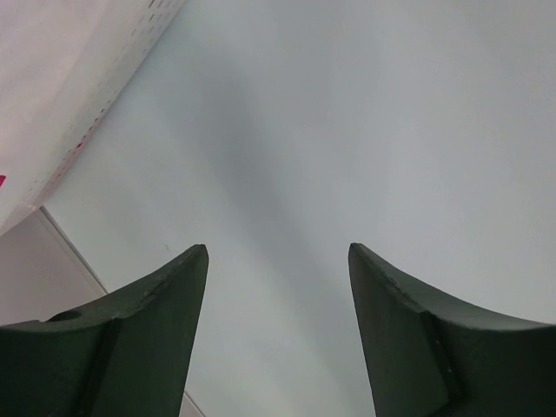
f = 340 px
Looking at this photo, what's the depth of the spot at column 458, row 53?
Estimated at 8.4 in.
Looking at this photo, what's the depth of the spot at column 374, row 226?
Estimated at 10.5 in.
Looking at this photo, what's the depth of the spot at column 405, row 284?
Estimated at 3.8 in.
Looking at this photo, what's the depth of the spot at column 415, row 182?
Estimated at 9.7 in.
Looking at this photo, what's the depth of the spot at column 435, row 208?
Estimated at 9.9 in.
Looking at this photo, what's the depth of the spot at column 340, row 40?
Estimated at 9.0 in.
